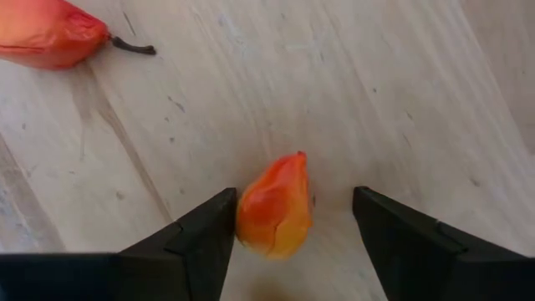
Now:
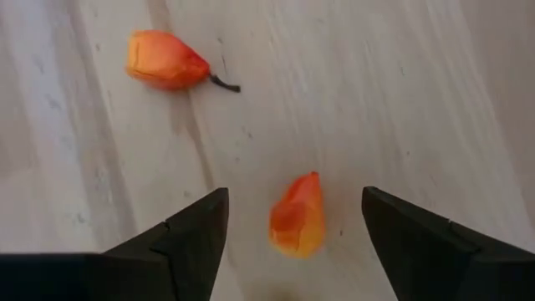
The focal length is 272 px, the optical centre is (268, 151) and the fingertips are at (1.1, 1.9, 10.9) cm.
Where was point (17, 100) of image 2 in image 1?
out of view
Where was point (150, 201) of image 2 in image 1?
[77, 213]
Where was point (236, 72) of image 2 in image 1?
[145, 29]
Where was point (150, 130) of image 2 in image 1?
[51, 126]
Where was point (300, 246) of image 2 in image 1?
[276, 245]
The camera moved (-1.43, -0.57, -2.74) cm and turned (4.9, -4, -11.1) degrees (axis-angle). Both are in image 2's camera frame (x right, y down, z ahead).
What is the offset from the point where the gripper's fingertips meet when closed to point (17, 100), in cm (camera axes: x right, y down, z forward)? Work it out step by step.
Same point in image 1: out of view, so can't triangulate
Estimated depth ~ 15.3 cm
Right of the camera ~ -14.4 cm
Down from the camera ~ -2.9 cm
From the fingertips = (right, down, depth) - fingertips = (-14.4, -2.9, 15.3) - (1.1, 1.9, 10.9) = (-15.5, -4.8, 4.4) cm
Between the fingers? no
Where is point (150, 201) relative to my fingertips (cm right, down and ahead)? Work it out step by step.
Same point in image 1: (77, 213)
Lens distortion: small
Corrected for the turn = (77, 213) rotated by (-4.9, 4, 11.1) degrees = (91, 199)
Shift in x = 91 - 150 = -59 px
Pixels from centre = 91 - 268 = -177 px
Depth = (focal length * move right - pixels from centre * move ahead) / shift = (272 * (-1.43) - (-177) * (-2.74)) / (-59) = (-388.96 - 484.98) / (-59) = -873.94 / (-59) = 14.8 cm
Right of the camera = (x - centre x) * depth / focal length = (150 - 268) * 14.8 / 272 = -6.4 cm
Down from the camera = (y - centre y) * depth / focal length = (201 - 151) * 14.8 / 272 = 2.7 cm
From the fingertips = (right, down, depth) - fingertips = (-6.4, 2.7, 14.8) - (1.1, 1.9, 10.9) = (-7.5, 0.8, 3.9) cm
Between the fingers? no
